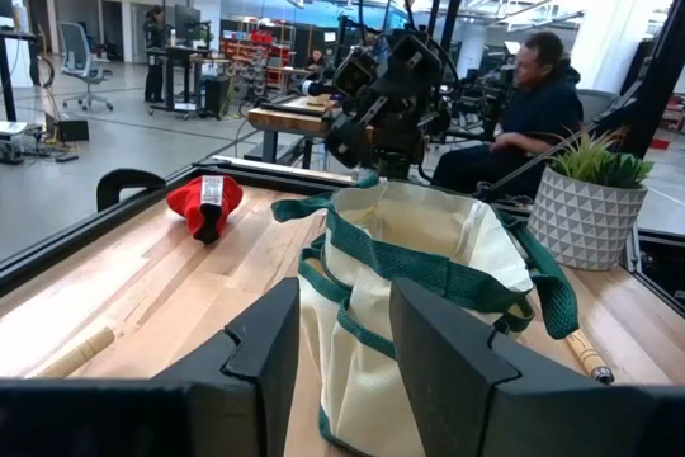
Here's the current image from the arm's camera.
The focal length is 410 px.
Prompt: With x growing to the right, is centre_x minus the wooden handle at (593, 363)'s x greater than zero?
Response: no

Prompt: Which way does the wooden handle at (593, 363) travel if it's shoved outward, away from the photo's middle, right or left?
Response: right

